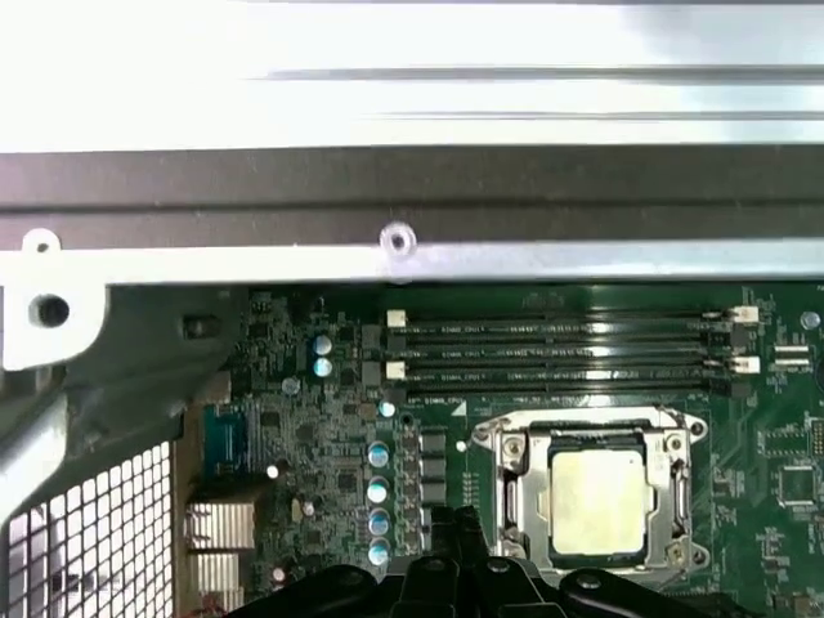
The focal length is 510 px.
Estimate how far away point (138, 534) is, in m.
0.16
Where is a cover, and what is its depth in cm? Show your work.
Location: (516, 495)
Edge pixels: (494, 499), (690, 495)
Size in pixels = √((690 - 494)² + (499 - 495)²) = 196 px
Real size ≈ 8.3 cm
Depth = focal length × real size / size in pixels = 510 × 8.3 / 196 = 21.6 cm
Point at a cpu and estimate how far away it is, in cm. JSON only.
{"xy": [595, 502], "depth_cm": 21.1}
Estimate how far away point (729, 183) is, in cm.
7.1
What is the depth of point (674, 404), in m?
0.22
